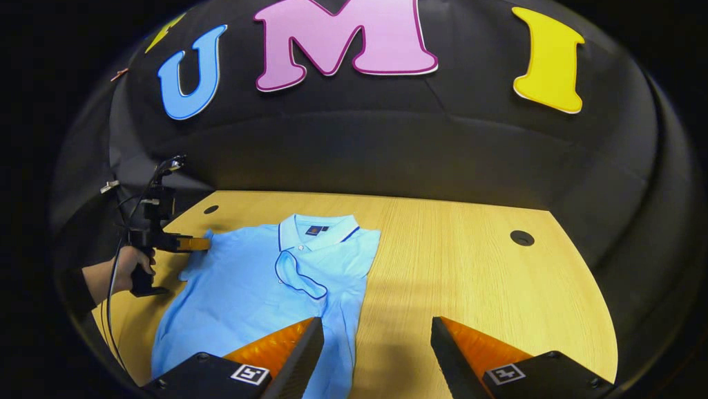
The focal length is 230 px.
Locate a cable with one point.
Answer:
(114,274)

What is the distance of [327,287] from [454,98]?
1.366 feet

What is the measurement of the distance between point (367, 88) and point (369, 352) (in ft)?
1.52

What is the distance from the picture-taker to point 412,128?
0.40m

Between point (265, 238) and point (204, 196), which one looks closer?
point (265, 238)

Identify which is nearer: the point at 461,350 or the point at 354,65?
the point at 461,350

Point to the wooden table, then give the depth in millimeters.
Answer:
[486,294], 225 millimeters

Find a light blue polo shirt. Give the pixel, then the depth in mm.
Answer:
(258, 288), 292 mm

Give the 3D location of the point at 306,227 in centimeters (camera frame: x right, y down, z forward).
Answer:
(-10.0, 6.5, 44.8)

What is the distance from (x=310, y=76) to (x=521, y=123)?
0.42 metres

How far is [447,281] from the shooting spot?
0.861ft

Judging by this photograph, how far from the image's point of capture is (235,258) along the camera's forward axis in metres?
0.37

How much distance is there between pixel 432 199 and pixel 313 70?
419mm

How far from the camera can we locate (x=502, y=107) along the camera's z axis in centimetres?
30.9

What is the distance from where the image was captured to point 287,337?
0.337 feet

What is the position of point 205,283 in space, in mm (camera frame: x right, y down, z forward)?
(-271, 155, 302)

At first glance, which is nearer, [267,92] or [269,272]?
[269,272]

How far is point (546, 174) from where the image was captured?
13.75 inches

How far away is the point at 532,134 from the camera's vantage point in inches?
12.37

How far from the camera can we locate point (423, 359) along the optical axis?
0.541ft
